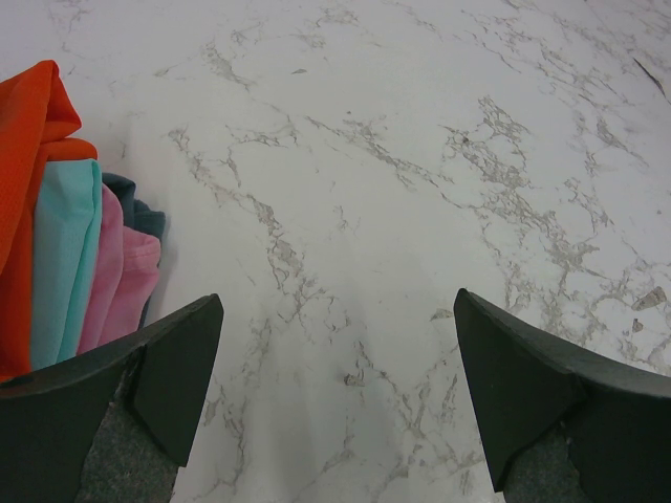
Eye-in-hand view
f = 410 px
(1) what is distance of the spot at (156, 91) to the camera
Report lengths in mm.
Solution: 316 mm
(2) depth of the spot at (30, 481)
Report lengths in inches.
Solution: 2.4 in
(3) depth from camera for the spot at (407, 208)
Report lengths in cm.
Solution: 26.8 cm
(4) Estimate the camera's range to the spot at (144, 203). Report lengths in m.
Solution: 0.262 m
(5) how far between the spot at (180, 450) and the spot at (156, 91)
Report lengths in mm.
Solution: 289 mm
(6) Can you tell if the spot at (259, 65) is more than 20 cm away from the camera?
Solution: yes
